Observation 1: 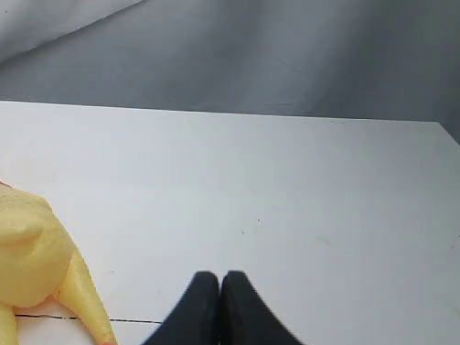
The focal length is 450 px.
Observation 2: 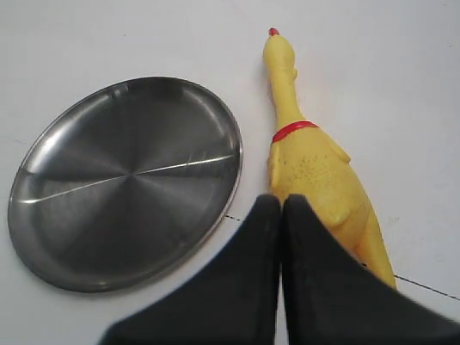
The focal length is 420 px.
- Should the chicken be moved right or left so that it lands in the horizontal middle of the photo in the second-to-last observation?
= right
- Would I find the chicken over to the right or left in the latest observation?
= right
